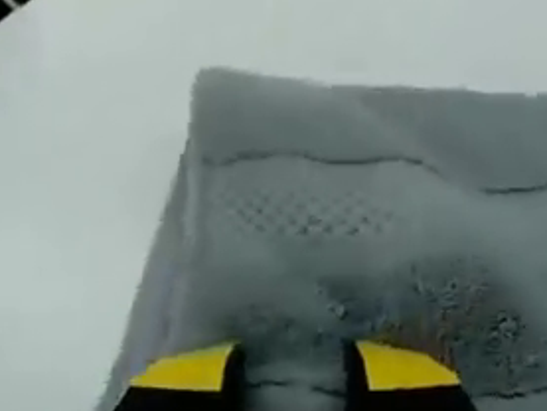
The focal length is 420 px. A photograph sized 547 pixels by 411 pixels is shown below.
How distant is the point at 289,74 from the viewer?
0.860ft

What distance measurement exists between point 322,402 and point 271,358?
0.02 meters

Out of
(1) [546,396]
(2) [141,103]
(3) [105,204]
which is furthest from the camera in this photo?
(2) [141,103]

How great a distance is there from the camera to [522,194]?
0.14 metres

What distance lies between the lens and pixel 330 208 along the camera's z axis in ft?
0.46

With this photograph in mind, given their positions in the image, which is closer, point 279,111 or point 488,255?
point 488,255

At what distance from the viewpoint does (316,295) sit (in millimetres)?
127

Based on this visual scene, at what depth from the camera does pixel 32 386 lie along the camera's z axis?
0.13 metres

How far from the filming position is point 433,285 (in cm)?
12.1

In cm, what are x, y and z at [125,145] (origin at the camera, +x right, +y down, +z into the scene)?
(-8.6, -3.4, 22.9)

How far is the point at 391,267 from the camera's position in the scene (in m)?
0.12

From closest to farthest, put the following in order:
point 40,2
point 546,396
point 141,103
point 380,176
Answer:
point 546,396 → point 380,176 → point 141,103 → point 40,2

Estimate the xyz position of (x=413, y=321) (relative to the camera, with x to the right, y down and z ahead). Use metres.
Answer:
(0.042, 0.036, 0.119)

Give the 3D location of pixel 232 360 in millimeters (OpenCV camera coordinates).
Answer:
(-11, 41, 106)

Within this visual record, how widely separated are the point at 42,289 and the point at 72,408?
0.06m

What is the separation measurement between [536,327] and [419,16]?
0.29m

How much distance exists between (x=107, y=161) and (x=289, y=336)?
0.501ft

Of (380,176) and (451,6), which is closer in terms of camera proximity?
(380,176)

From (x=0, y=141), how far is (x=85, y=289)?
17.2 cm

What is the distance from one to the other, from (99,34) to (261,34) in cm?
18.1

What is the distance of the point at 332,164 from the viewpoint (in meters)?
0.15

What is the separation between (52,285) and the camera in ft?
0.54

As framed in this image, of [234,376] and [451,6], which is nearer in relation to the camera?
[234,376]
